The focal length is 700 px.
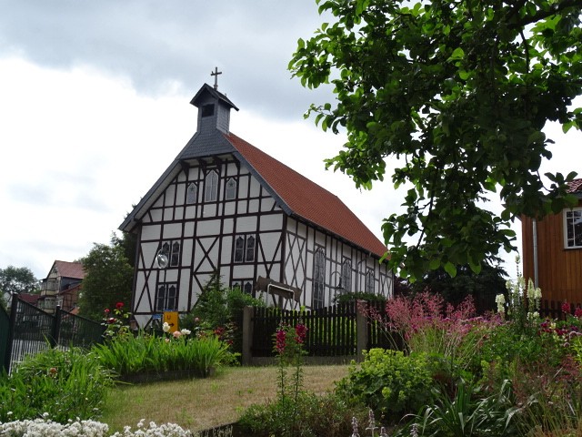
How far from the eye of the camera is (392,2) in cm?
663

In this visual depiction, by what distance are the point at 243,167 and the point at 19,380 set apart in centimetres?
2030

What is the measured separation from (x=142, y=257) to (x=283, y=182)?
6.92 meters

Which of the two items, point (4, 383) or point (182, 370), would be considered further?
point (182, 370)

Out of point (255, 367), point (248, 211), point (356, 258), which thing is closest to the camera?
point (255, 367)

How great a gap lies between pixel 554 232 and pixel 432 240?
50.7 feet

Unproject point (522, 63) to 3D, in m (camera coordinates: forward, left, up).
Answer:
(6.23, -2.07, 1.39)

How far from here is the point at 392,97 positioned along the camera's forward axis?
560 cm

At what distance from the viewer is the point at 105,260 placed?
44.6 metres

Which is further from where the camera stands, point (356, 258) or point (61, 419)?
point (356, 258)

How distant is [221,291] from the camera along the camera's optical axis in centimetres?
2411

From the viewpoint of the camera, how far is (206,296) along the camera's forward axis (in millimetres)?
25000

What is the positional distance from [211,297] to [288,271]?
478 cm

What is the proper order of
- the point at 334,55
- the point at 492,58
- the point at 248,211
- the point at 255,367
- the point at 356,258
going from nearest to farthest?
the point at 492,58, the point at 334,55, the point at 255,367, the point at 248,211, the point at 356,258

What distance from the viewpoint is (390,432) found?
6996 millimetres

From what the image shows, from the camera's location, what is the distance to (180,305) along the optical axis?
2842 cm

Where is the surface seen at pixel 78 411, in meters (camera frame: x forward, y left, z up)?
(8.02, 2.44, -2.21)

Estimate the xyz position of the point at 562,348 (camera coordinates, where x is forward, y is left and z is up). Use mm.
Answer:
(9188, -3575, -1707)

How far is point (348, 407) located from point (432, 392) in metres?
0.91

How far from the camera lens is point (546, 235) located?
19875 millimetres

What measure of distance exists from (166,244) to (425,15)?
948 inches

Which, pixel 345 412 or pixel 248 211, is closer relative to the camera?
pixel 345 412

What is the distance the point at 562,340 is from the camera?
951 centimetres
